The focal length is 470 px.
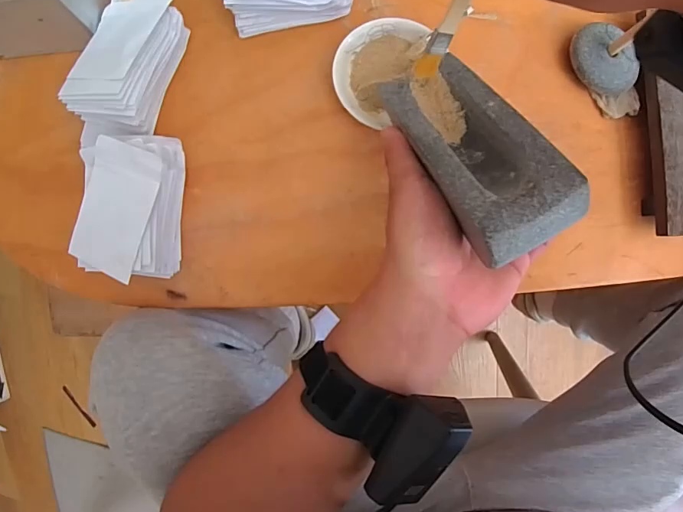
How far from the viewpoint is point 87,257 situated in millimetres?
319

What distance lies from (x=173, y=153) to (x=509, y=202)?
24.1cm

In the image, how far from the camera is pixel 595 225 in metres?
0.382

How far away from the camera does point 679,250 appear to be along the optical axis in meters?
0.392

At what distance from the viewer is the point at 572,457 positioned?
1.371 feet

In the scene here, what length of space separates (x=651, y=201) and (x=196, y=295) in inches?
16.51

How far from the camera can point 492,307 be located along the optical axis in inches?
10.31

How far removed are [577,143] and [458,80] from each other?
0.173 m

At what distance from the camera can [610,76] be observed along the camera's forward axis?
1.159 feet

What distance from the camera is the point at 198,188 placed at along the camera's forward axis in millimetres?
361

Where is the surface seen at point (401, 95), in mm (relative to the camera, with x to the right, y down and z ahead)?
(37, -107, 299)

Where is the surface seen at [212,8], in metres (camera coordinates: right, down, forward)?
(-0.124, -0.209, 0.360)

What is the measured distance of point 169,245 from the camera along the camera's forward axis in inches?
13.39

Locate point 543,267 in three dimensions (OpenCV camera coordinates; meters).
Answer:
(0.175, 0.011, 0.383)

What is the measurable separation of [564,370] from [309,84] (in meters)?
1.072

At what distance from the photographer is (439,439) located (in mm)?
213

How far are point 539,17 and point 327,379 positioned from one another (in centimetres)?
36.4

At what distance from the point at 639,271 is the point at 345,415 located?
327 mm
